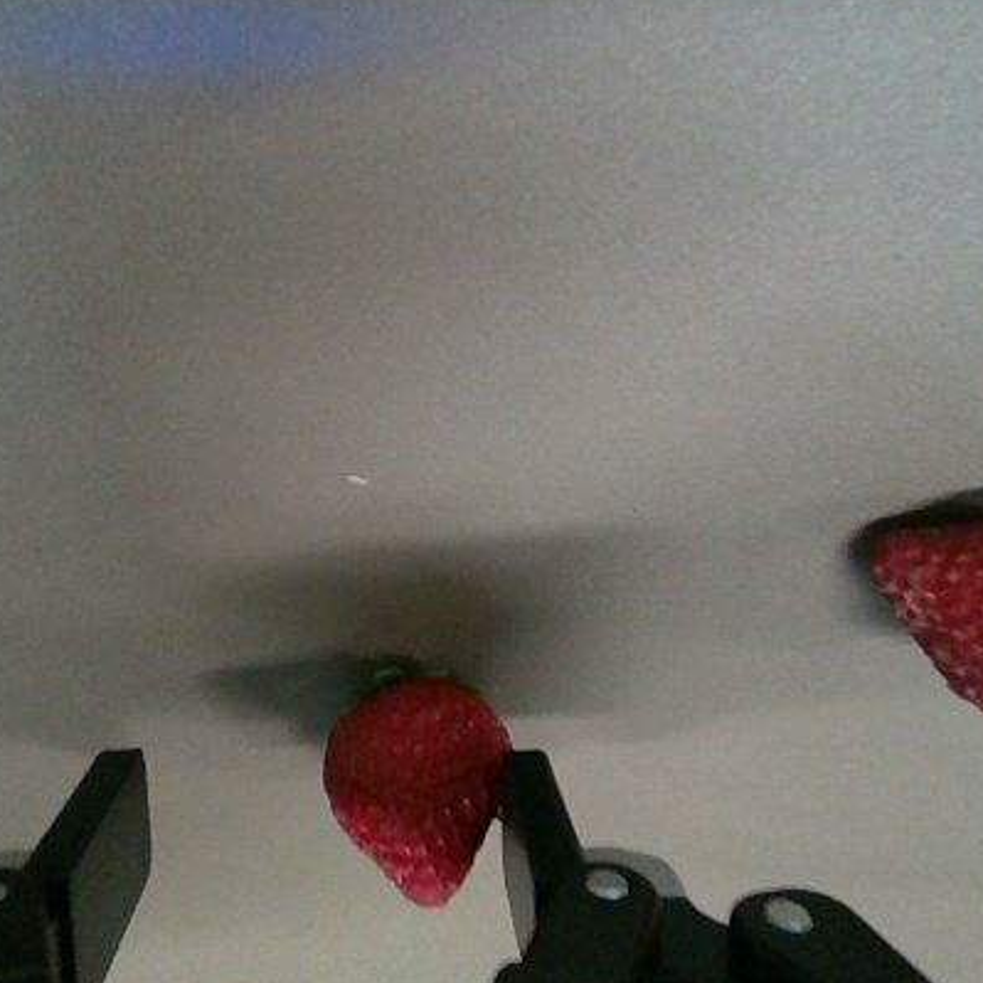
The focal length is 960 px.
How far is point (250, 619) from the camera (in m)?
0.160
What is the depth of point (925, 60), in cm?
10.8
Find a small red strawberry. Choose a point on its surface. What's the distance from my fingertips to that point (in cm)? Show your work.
Where the fingertips would meet: at (320, 792), depth ≈ 16.4 cm
Small red strawberry: at (417, 784), depth ≈ 14.6 cm
Ahead = object depth - fingertip depth = 14.6 - 16.4 = -1.8 cm
Right of the fingertips ≈ 1.6 cm
Down from the fingertips ≈ -0.7 cm
Total distance = sqrt(ahead^2 + right^2 + down^2) = sqrt((-1.8)^2 + 1.6^2 + (-0.7)^2) = 2.5 cm
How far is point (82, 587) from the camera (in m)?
0.156
